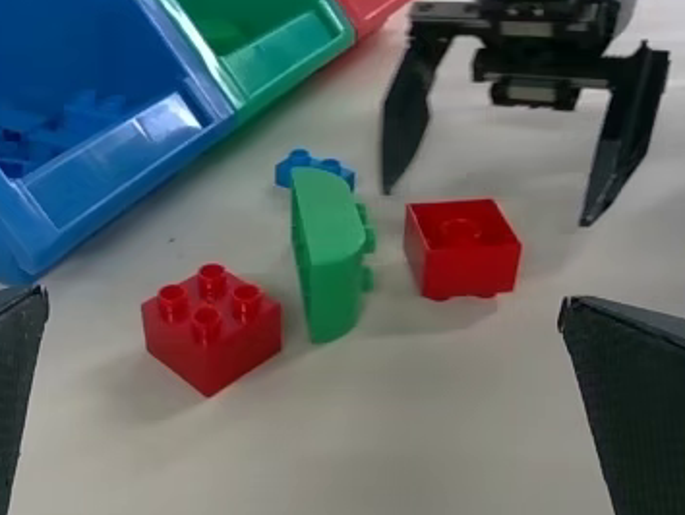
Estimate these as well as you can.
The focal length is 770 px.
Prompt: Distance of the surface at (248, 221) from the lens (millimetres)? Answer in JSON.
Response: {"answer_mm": 306}

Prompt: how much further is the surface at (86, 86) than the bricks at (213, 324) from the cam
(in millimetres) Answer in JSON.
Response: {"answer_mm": 121}

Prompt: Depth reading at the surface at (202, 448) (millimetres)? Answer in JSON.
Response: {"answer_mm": 207}

